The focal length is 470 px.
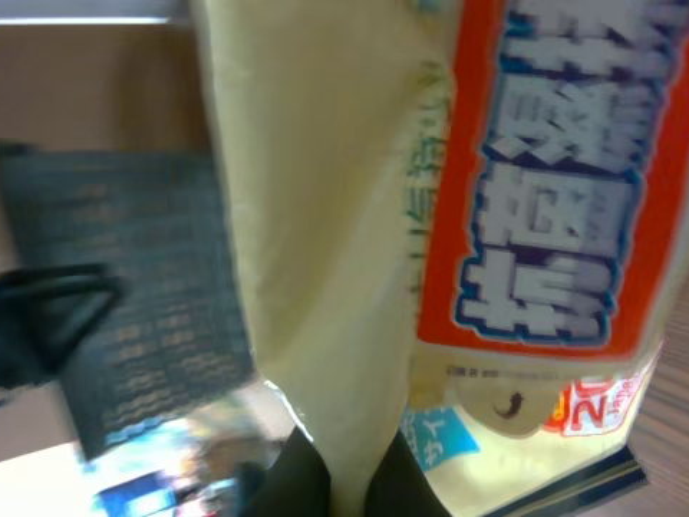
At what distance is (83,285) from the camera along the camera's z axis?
338 mm

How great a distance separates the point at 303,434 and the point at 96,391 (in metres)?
0.586

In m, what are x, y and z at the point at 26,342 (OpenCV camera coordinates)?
(-0.217, 0.057, 0.316)

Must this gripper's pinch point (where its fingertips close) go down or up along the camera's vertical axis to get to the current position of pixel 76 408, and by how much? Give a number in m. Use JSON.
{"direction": "down", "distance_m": 0.144}

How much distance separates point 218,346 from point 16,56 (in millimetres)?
583

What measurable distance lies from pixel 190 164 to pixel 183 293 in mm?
169

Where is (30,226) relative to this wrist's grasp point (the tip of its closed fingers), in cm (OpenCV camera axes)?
(-33.7, -6.9, 40.2)

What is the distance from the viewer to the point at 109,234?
21.58 inches

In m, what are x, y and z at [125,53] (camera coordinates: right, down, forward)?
(-0.381, -0.356, 0.804)

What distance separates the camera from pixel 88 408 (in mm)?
560

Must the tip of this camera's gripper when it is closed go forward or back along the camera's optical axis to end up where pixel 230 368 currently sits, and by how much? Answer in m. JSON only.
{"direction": "forward", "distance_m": 0.573}

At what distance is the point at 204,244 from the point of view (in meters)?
0.620

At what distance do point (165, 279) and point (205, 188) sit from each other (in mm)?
128

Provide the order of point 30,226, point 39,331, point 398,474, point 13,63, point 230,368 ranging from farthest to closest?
point 13,63
point 230,368
point 30,226
point 39,331
point 398,474

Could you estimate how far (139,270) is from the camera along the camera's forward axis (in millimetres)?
576

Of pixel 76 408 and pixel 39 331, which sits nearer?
pixel 39 331

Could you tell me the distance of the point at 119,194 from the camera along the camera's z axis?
55.0cm

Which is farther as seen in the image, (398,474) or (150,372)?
(150,372)

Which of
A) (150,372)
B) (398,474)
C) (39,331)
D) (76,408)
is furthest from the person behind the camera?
(150,372)

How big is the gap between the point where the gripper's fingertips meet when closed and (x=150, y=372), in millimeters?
579

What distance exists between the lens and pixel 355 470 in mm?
71

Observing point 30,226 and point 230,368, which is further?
point 230,368

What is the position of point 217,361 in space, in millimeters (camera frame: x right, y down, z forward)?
(-178, 144, 655)

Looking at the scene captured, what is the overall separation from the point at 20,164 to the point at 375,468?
56.4 centimetres

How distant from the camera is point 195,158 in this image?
0.598 metres

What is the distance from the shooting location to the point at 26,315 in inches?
12.47

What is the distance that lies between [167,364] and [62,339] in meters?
0.303
